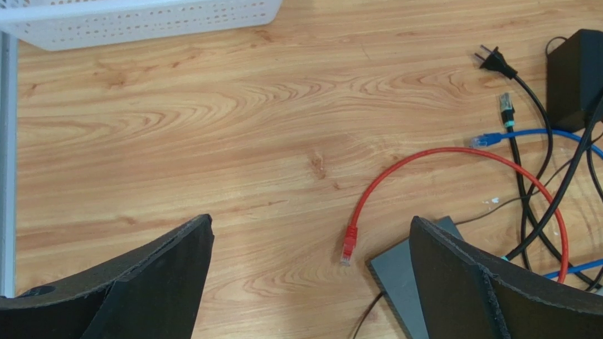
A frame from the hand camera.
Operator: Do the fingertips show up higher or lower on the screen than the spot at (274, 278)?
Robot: higher
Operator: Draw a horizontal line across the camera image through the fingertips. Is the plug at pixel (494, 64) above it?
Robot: yes
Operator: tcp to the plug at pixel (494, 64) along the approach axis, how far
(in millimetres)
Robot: 327
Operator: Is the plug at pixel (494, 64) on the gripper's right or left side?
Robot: right
